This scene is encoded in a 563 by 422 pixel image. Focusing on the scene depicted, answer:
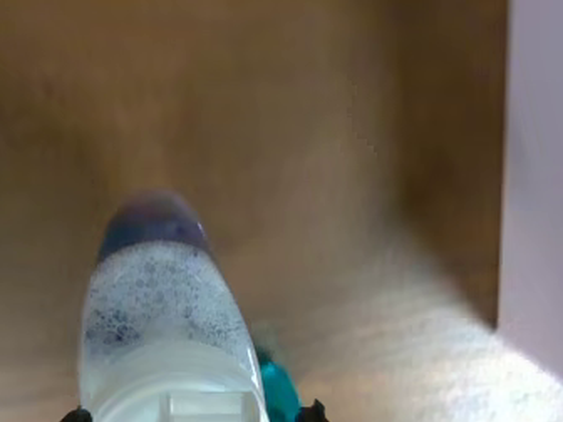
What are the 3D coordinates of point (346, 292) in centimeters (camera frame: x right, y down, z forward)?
(3.3, 4.4, 29.6)

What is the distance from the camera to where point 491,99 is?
0.956 feet

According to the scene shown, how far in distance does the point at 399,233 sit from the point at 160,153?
131mm

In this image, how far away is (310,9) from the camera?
0.865ft

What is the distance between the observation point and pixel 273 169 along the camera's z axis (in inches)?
10.81

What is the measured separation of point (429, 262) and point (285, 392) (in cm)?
10.3

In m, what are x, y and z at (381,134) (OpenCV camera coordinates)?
(0.048, -0.037, 0.283)

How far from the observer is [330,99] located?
27.4 cm

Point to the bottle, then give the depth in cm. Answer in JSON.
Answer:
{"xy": [161, 337], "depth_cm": 13.6}

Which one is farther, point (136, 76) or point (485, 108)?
point (485, 108)

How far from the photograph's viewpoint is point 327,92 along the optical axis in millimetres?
273

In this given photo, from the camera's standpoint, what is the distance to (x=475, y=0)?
0.280 meters

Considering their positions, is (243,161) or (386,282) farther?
(386,282)

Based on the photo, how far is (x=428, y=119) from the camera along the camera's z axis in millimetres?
287

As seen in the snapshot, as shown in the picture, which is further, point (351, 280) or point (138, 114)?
point (351, 280)

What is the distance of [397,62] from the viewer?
0.278 metres

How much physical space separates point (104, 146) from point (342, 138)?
117mm

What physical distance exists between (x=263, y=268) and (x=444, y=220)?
3.86 inches
